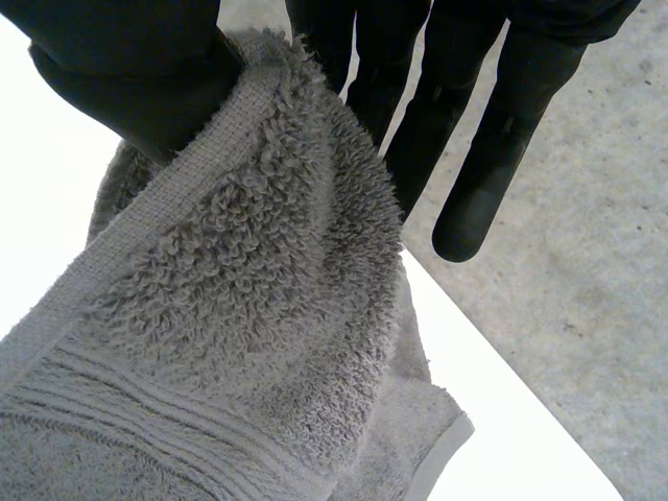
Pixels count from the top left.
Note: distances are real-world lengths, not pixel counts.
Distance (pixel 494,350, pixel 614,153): 326 mm
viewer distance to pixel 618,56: 538 mm
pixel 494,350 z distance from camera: 638 mm
